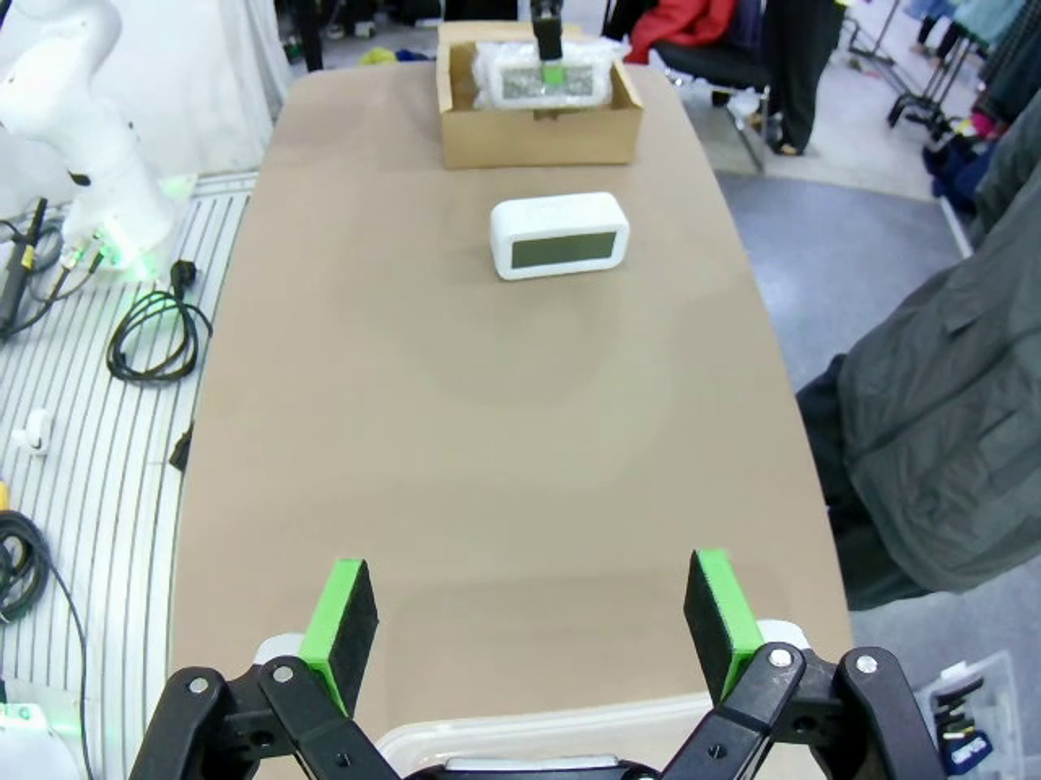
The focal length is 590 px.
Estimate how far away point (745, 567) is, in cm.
47.9
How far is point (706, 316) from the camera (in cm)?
60.7
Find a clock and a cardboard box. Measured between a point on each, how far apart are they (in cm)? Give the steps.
Clock: pixel (561, 234), depth ≈ 56.6 cm
Cardboard box: pixel (594, 137), depth ≈ 67.3 cm
Gap across the image ≈ 16.7 cm
Depth gap = 67.3 − 56.6 = 10.7 cm
Distance = √(gap across the image² + depth gap²) = √(16.7² + 10.7²) = 19.8 cm
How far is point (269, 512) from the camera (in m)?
0.479
